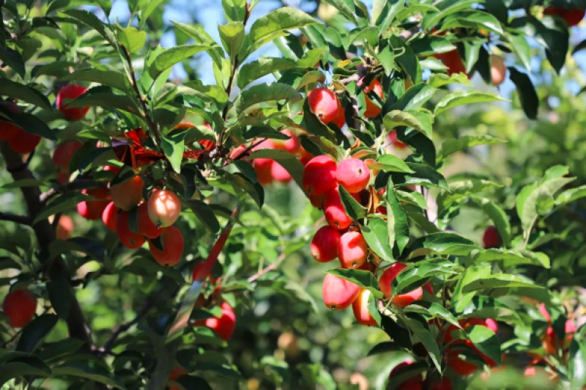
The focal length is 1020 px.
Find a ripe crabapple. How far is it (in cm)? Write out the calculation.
Location: (389, 288)
Endpoints: (384, 270), (411, 303)
Apparent size = sqrt((411 - 384)**2 + (303 - 270)**2) = 43 px
Physical size ~ 3.5 cm
Distance = focal length * physical size / apparent size = 1020 * 3.5 / 43 = 83.0 cm
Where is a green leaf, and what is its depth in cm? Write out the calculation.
Location: (499, 283)
Endpoints: (463, 286), (543, 287)
Apparent size = sqrt((543 - 463)**2 + (287 - 286)**2) = 80 px
Physical size ~ 7.2 cm
Distance = focal length * physical size / apparent size = 1020 * 7.2 / 80 = 91.8 cm
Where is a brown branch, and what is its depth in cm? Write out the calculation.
Location: (141, 98)
Endpoints: (121, 45), (159, 145)
Apparent size = sqrt((159 - 121)**2 + (145 - 45)**2) = 107 px
Physical size ~ 9.2 cm
Distance = focal length * physical size / apparent size = 1020 * 9.2 / 107 = 87.7 cm
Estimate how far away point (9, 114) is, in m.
0.981
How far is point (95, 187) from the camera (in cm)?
100.3
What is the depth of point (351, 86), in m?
0.931
